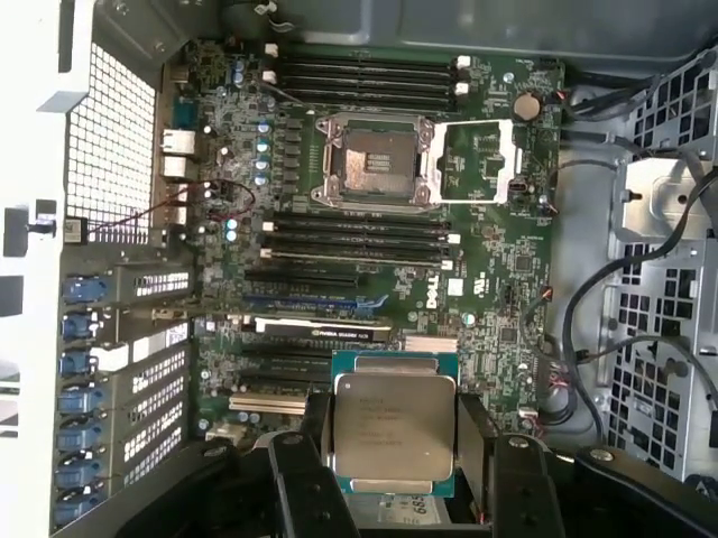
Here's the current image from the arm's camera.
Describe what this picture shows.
A gripper holds a computer processor above a green motherboard inside an open metal computer case.
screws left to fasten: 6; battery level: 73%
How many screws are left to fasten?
There are 6 screws left to fasten.
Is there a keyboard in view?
No, there isn't.
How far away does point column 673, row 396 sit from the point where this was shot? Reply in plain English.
In camera coordinates, point column 673, row 396 has a depth of 0.294m.
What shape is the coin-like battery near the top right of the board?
It is round.
